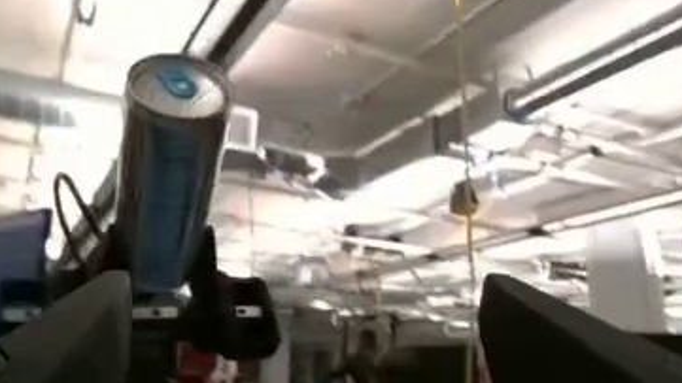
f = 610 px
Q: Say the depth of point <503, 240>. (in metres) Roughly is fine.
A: 4.9 meters
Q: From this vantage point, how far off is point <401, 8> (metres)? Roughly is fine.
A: 3.0 meters
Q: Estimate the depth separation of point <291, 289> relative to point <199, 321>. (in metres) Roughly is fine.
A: 4.5 meters
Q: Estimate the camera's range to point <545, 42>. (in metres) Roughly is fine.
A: 3.2 meters
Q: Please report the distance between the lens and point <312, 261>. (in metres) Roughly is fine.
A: 5.0 meters
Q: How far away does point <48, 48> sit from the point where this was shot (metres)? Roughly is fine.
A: 3.3 meters
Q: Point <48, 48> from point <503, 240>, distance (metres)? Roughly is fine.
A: 3.6 meters
